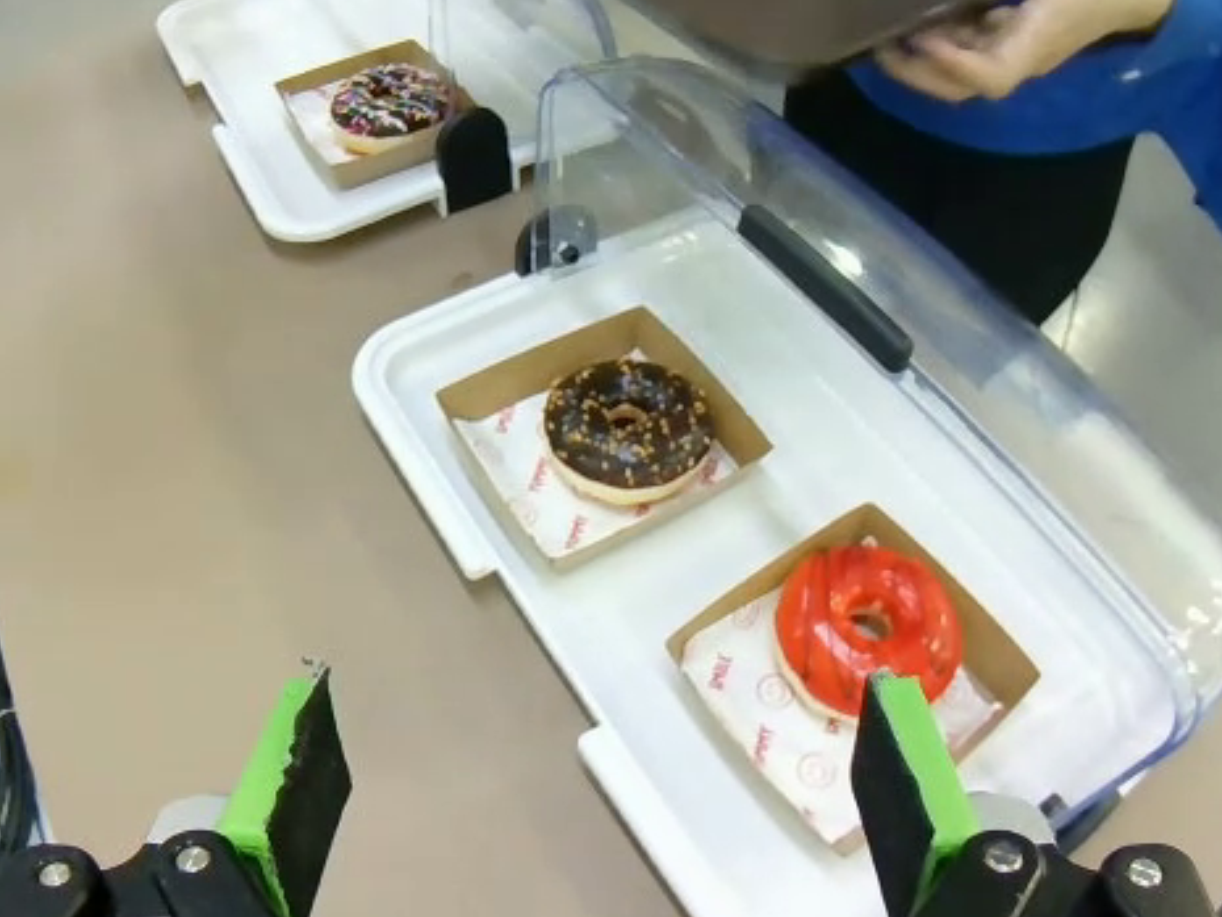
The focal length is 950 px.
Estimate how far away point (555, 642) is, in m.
0.45
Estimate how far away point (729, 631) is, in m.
0.47
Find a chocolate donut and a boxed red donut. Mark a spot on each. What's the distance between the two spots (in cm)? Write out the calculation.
Chocolate donut: pixel (626, 426), depth ≈ 51.1 cm
Boxed red donut: pixel (797, 744), depth ≈ 43.2 cm
Difference across the image ≈ 17.2 cm
Depth difference = 51.1 − 43.2 = 7.9 cm
Distance = √(difference across the image² + depth difference²) = √(17.2² + 7.9²) = 18.9 cm
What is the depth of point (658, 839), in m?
0.39
